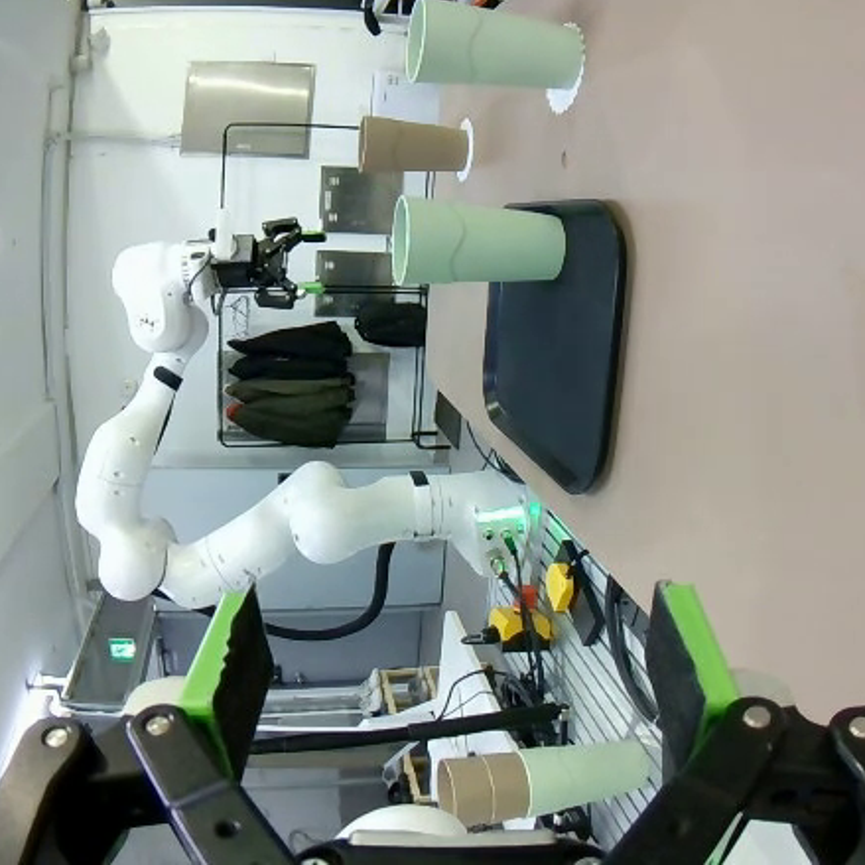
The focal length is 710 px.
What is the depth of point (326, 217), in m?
4.28
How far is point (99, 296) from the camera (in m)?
4.07
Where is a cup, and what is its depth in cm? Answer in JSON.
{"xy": [446, 243], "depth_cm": 63.4}
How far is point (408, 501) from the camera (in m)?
1.13
